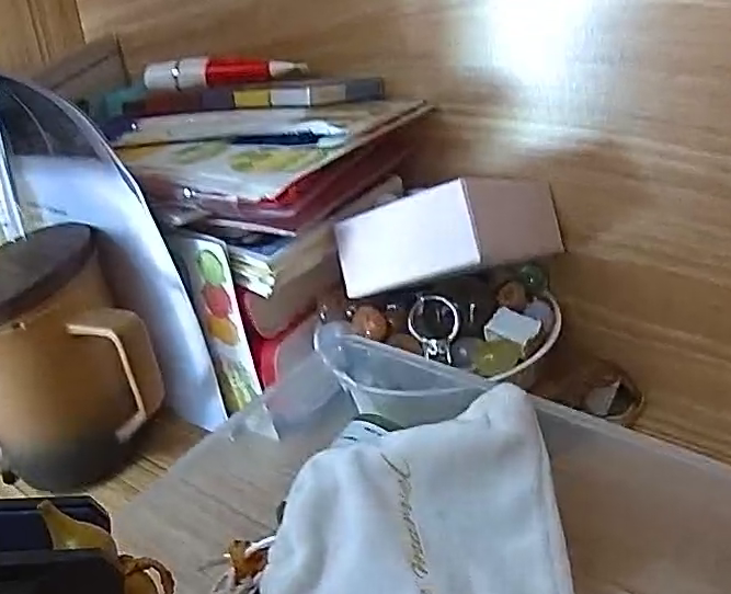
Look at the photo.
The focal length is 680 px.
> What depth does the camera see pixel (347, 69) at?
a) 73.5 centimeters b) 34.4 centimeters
b)
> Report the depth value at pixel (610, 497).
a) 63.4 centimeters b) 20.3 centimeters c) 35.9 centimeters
b)
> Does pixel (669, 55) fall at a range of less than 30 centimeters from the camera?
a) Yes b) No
a)
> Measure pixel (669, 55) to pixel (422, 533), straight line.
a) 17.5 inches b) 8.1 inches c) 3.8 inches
b)
